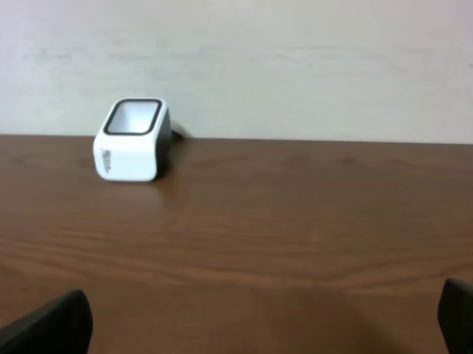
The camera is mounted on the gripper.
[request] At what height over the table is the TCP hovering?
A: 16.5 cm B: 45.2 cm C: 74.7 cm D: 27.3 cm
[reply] A
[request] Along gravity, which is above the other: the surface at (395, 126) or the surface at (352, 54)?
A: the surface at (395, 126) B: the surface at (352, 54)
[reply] B
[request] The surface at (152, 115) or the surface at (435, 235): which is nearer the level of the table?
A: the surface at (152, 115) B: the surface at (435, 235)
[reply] B
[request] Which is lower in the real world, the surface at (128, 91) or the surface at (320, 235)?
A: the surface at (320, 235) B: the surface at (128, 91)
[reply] A
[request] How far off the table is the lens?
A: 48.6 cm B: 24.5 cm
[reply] B
